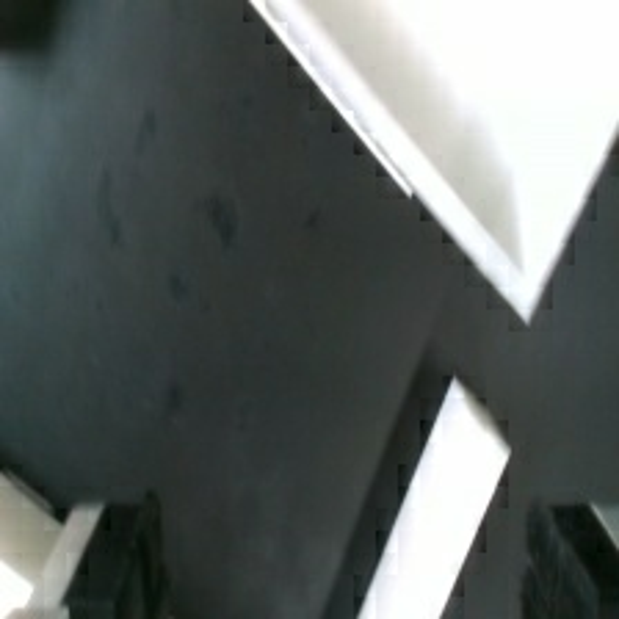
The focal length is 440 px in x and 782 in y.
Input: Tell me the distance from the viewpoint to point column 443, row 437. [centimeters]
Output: 22.3cm
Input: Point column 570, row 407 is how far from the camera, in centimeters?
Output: 23.5cm
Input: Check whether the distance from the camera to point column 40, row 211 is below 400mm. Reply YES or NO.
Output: YES
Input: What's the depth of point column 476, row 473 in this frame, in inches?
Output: 8.2in
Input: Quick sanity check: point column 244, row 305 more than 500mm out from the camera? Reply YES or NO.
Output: NO
